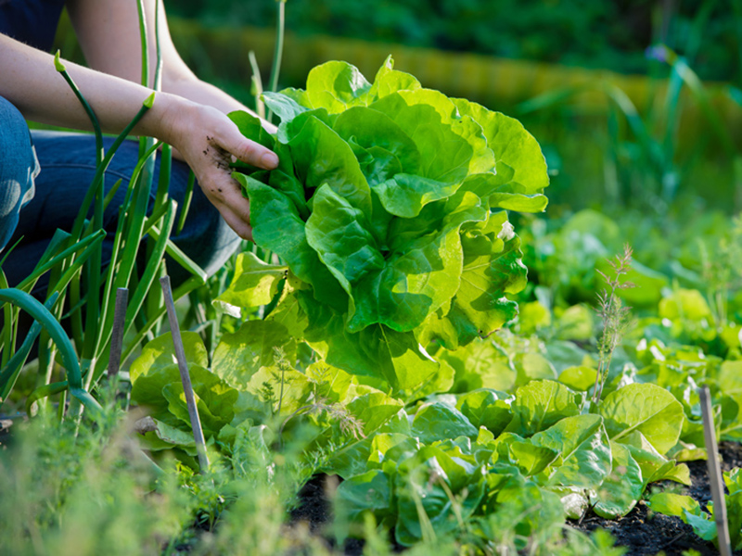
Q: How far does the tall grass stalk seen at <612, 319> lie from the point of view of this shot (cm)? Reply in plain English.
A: Measured from the camera, the tall grass stalk seen at <612, 319> is 98.5 cm away.
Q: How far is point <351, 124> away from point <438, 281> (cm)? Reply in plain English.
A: Point <351, 124> and point <438, 281> are 16.7 cm apart.
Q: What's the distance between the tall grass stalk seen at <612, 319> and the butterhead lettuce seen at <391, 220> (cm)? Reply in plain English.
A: The distance separating the tall grass stalk seen at <612, 319> and the butterhead lettuce seen at <391, 220> is roughly 23.1 cm.
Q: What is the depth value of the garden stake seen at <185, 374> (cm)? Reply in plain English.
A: Looking through the camera, the garden stake seen at <185, 374> is about 89.3 cm away.
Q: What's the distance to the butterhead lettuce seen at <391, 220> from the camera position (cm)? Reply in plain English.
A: The butterhead lettuce seen at <391, 220> appears at a camera distance of 96.2 cm.
